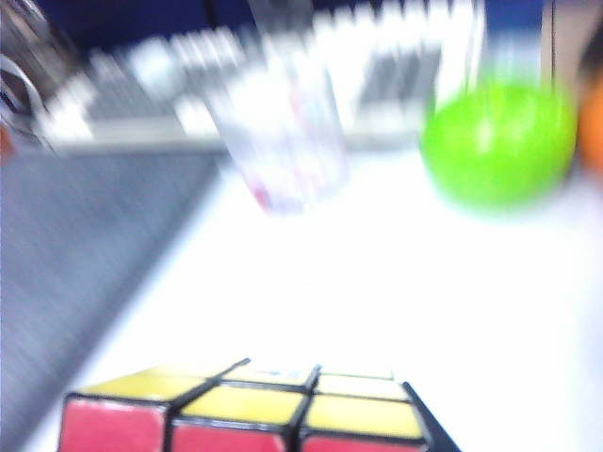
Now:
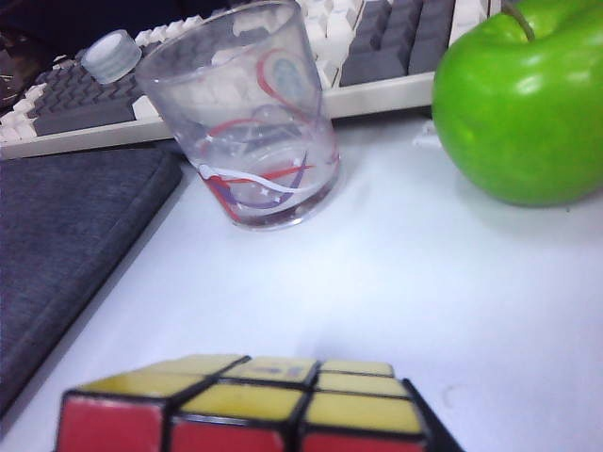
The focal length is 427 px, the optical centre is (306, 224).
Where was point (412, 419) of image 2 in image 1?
on the gripper
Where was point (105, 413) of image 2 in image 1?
on the gripper
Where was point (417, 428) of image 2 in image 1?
on the gripper
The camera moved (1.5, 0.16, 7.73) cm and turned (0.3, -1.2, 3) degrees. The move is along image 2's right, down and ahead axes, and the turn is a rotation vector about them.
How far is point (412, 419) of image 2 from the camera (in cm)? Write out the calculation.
In image 1: it moves with the camera, so can't triangulate
Depth by eye: about 7.5 cm
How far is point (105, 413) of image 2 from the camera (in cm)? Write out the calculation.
In image 1: it moves with the camera, so can't triangulate
Depth by eye: about 6.5 cm
